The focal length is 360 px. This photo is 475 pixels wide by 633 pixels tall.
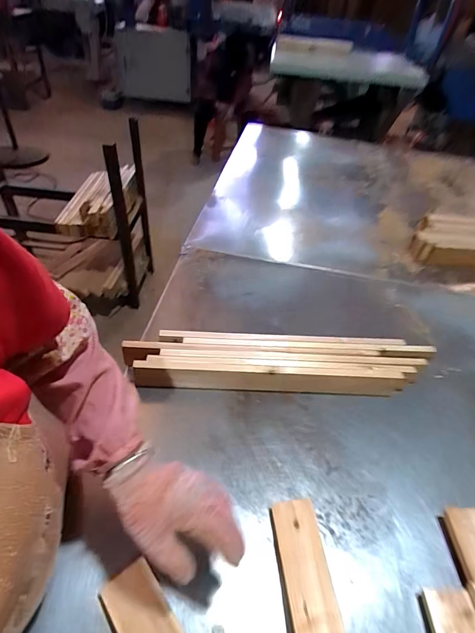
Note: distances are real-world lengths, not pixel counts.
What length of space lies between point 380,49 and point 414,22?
42.8 cm

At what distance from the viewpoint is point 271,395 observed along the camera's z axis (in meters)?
0.691

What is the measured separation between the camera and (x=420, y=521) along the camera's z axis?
546mm

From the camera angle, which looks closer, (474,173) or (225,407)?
(225,407)

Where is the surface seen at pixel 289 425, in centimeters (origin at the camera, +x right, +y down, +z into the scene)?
(9.3, 19.3, 64.0)

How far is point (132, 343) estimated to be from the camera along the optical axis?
0.685 meters

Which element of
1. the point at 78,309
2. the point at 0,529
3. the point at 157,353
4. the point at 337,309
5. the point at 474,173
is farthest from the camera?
the point at 474,173

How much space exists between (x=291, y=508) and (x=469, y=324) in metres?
0.594

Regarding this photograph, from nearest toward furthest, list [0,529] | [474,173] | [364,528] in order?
[0,529]
[364,528]
[474,173]

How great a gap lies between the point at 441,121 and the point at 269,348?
1.805m

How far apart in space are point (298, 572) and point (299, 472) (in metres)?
0.142

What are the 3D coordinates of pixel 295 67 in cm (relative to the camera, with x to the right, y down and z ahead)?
(33.6, -143.1, 207.3)

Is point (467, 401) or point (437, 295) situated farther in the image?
point (437, 295)

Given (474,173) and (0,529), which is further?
(474,173)

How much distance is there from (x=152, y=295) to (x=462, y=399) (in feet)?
4.726

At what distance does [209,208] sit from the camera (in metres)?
1.185

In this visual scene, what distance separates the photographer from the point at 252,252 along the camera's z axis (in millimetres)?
1040

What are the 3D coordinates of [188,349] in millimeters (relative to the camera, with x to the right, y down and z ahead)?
(-93, 63, 685)

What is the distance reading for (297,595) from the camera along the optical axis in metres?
0.453

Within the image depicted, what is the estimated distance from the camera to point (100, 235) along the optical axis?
58.87 inches

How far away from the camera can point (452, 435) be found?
2.127 feet

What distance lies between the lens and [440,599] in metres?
0.457

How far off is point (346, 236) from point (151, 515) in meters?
0.959
